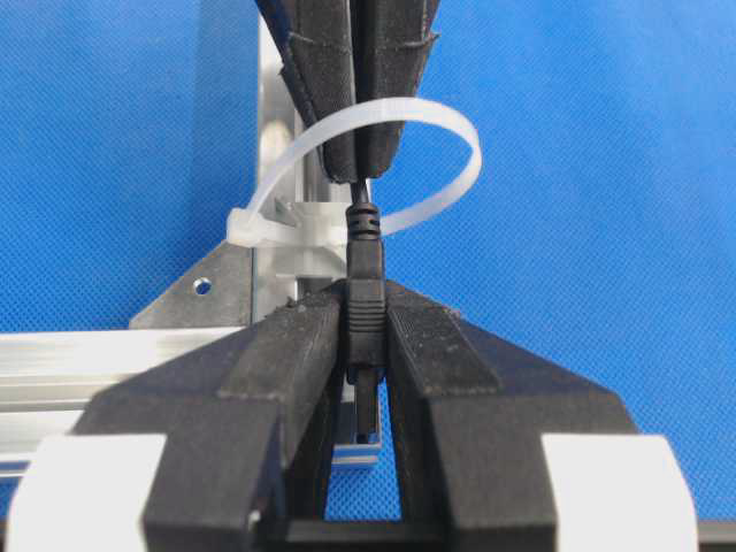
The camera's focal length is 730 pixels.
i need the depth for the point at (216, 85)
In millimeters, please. 229
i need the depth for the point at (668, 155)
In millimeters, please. 229
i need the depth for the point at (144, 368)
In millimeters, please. 165
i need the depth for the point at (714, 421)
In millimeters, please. 194
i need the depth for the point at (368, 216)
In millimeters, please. 160
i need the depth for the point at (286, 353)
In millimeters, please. 96
